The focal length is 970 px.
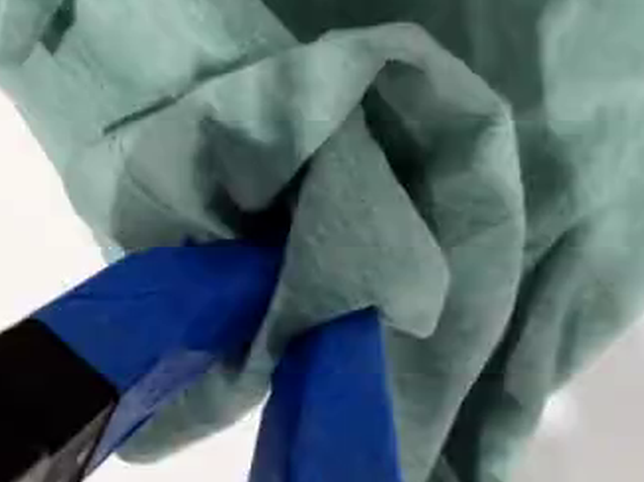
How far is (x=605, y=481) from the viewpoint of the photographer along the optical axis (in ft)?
0.67

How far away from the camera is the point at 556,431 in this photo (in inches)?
8.12

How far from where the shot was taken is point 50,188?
0.26 meters

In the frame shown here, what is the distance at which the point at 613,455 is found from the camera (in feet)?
0.66

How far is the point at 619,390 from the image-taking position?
0.20 metres

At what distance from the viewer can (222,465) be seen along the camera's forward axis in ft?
0.83
